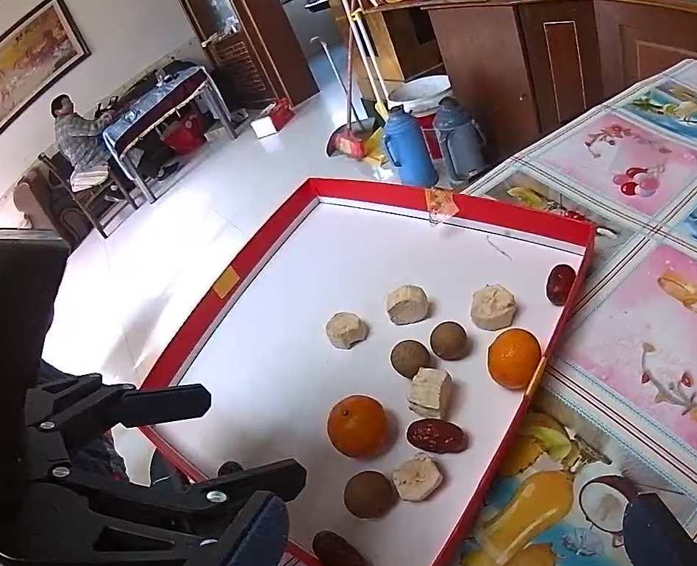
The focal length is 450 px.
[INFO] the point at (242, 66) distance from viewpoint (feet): 12.2
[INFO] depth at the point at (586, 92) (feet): 4.3
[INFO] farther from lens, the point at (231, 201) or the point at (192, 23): point at (192, 23)
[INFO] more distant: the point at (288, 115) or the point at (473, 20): point at (288, 115)
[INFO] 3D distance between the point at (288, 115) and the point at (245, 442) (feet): 11.2
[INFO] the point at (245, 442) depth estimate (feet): 0.9
